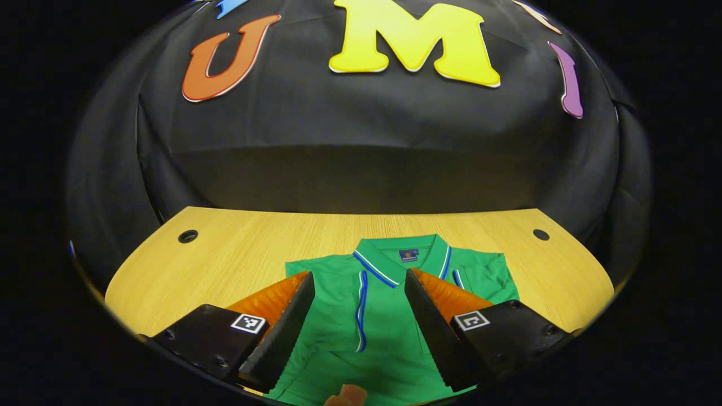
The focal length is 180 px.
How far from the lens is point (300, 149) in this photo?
29.9cm

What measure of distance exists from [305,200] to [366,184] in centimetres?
13.2

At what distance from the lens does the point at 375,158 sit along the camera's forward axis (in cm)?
30.5

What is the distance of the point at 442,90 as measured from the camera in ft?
0.756

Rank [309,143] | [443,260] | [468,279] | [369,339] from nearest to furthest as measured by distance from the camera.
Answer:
[369,339]
[468,279]
[443,260]
[309,143]

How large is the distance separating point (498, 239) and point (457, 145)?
242 mm

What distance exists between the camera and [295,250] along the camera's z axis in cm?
28.2

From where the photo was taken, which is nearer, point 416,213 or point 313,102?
point 313,102

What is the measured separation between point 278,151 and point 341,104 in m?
0.151

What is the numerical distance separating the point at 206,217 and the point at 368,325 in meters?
0.459

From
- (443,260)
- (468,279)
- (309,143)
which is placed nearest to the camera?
(468,279)

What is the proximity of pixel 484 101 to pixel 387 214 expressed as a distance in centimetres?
34.6

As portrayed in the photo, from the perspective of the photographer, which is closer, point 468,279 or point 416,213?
point 468,279

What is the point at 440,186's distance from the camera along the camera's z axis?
1.093ft

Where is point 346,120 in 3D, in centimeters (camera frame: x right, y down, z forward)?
(-2.4, -16.2, 27.4)

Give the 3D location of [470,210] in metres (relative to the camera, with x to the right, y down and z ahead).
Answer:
(0.256, 0.011, 0.367)

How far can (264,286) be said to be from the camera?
0.207 meters

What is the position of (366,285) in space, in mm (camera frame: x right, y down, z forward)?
(8, 120, 218)

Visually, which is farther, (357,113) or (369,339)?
(357,113)

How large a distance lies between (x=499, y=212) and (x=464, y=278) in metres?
0.325

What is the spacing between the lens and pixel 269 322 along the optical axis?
0.065 m

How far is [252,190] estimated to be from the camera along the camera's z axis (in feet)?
1.144

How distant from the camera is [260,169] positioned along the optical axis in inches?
12.66
